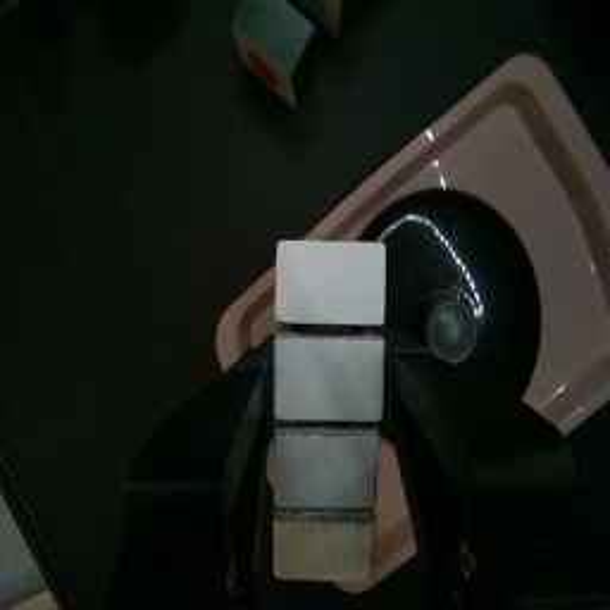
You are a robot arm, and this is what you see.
The pink tray @ (x=513, y=144) is at a depth of 8.6 inches.
Seen from the camera, the spot at pixel (x=403, y=110) lies at a depth of 8.8 inches.
The spot at pixel (x=384, y=218) lies at roughly 8.8 inches from the camera.
The spot at pixel (x=458, y=177) appears at a camera distance of 8.7 inches.
Relative to the camera, the spot at pixel (x=537, y=175) sits at a depth of 8.7 inches.
The depth at the spot at pixel (x=96, y=360) is 9.3 inches.
The camera is separated from the spot at pixel (x=77, y=377) by 9.4 inches.
